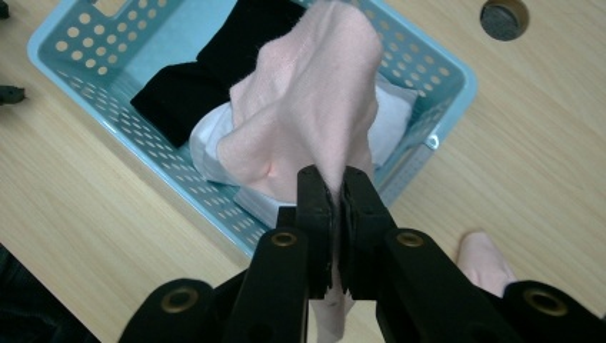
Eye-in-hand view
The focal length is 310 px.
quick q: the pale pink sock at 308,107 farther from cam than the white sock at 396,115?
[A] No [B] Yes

A

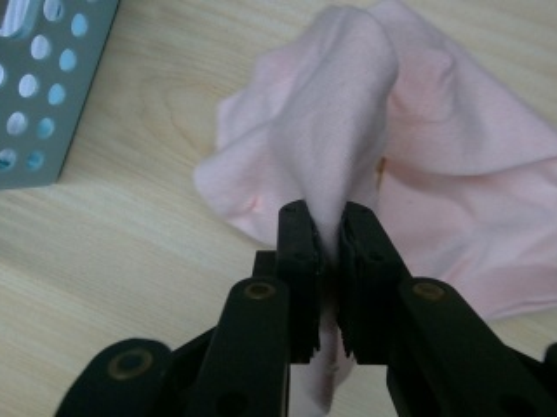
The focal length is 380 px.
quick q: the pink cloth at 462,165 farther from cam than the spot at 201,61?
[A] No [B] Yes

A

